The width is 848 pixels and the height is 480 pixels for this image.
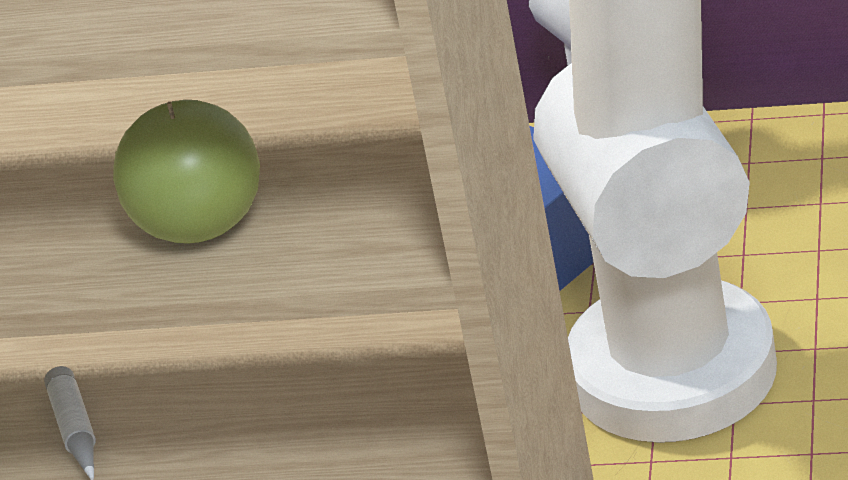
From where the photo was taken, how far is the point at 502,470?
2.004 meters

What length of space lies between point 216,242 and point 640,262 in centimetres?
35.8

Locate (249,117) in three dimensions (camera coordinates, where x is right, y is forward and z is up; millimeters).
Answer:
(-101, 2077, 71)

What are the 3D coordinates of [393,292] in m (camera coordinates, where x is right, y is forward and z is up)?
(-0.016, 1.931, -0.028)

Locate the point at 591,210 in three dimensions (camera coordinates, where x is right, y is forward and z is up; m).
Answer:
(0.104, 2.214, 0.018)

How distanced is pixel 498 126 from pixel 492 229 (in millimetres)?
74

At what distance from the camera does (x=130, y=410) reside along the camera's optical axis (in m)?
2.154

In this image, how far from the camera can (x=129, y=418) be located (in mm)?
2148

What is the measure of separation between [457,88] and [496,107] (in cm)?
12.8

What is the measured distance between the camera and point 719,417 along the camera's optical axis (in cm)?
232.1

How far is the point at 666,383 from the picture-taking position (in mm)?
2324

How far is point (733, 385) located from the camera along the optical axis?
2.315 m

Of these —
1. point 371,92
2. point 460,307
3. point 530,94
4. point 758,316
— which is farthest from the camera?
point 530,94

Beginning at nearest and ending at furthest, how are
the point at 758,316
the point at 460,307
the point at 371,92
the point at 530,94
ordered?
the point at 460,307
the point at 371,92
the point at 758,316
the point at 530,94

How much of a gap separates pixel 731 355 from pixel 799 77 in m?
0.369

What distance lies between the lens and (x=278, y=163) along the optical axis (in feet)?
6.684

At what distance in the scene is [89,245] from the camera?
78.96 inches

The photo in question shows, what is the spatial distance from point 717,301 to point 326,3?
553 mm

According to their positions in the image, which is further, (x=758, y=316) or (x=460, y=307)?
(x=758, y=316)

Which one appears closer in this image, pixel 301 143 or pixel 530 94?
pixel 301 143

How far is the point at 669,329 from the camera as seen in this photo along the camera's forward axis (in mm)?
2304

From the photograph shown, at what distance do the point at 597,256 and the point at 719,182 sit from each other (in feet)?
0.364

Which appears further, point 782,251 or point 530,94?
point 530,94
